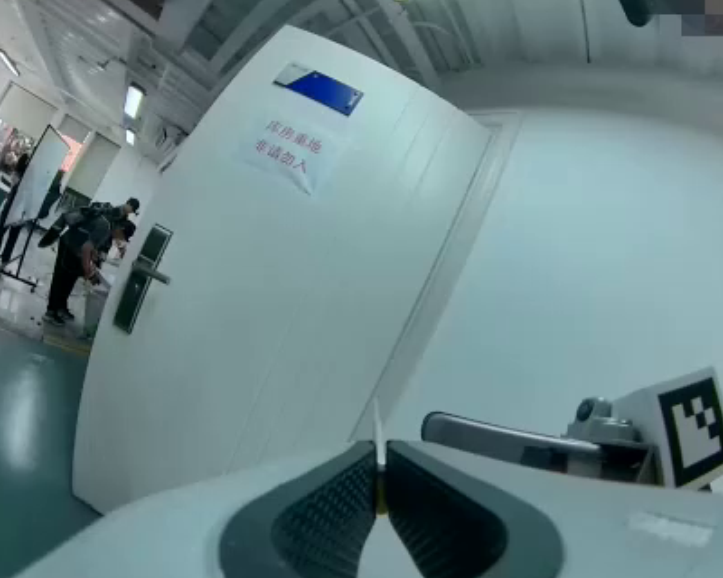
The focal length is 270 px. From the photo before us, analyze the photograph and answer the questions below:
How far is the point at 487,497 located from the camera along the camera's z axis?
0.056 metres

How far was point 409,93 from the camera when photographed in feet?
2.805

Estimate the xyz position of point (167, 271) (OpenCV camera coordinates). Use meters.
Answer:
(-0.573, -0.059, 0.715)

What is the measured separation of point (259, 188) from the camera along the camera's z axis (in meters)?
0.766

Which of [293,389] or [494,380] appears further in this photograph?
[293,389]

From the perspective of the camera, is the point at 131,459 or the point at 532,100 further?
the point at 532,100

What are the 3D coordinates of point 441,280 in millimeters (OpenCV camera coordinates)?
(244, -27, 808)

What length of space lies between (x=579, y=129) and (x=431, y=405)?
1026 mm

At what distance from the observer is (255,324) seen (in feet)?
2.450

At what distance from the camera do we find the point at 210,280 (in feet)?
2.406

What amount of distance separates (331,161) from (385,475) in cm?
85.5

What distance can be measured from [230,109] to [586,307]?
1.164 meters

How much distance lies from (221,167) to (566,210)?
1.016 m

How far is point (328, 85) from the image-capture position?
80.9 cm

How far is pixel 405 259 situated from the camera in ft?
2.713

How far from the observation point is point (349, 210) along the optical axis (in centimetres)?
80.6

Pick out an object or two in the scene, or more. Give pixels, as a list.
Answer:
- key (380,428)
